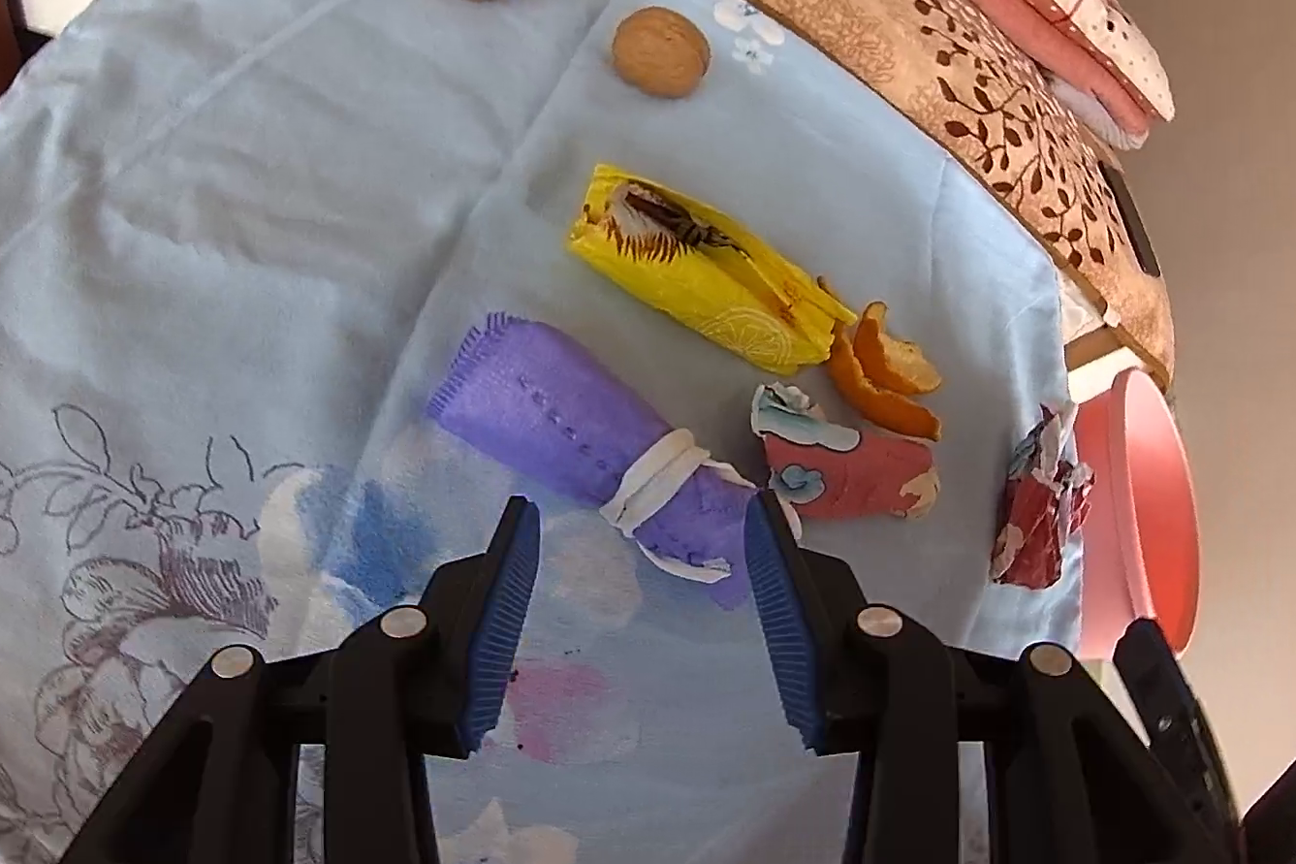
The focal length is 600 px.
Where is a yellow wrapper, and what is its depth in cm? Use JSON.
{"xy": [663, 243], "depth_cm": 16.8}
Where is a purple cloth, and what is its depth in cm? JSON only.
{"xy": [528, 397], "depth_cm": 12.9}
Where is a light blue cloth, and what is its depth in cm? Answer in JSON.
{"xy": [183, 301], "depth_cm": 11.9}
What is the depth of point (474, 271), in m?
0.163
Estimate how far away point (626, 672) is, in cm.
14.1
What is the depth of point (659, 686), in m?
0.144
